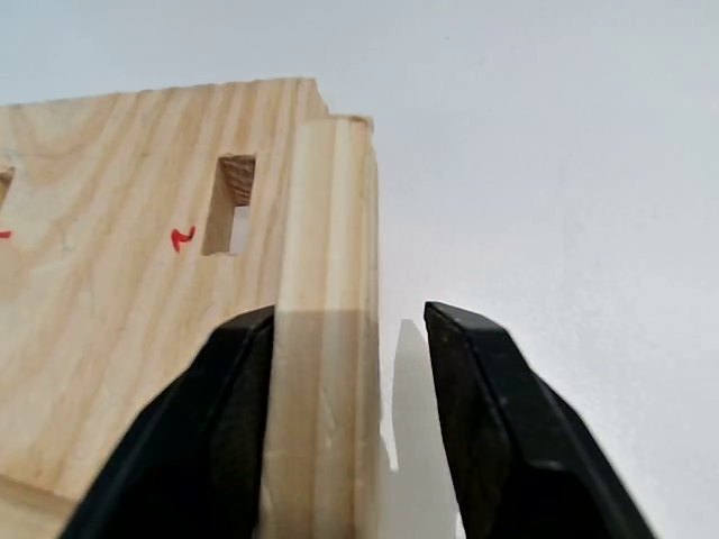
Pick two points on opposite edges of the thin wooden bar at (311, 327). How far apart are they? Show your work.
Physical span ≈ 2.4 cm
Edges: (275, 326), (376, 329)
Span in the image = √((376 - 275)² + (329 - 326)²) = 101 px
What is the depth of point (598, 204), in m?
0.127
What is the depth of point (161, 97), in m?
0.132
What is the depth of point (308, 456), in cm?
6.9
